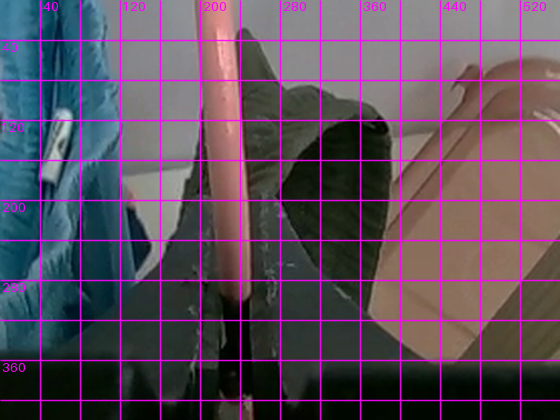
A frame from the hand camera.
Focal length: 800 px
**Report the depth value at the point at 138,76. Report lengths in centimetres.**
65.6

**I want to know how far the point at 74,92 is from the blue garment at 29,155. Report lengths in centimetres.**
3.1

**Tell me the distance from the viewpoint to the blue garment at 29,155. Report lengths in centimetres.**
31.1

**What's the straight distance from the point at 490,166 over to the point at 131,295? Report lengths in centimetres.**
75.7

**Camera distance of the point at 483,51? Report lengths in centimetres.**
78.3

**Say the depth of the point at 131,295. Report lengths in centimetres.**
9.7

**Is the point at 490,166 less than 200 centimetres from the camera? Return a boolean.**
True

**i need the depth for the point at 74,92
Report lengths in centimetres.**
31.7

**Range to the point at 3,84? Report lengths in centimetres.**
31.1

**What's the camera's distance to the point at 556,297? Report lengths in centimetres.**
30.2

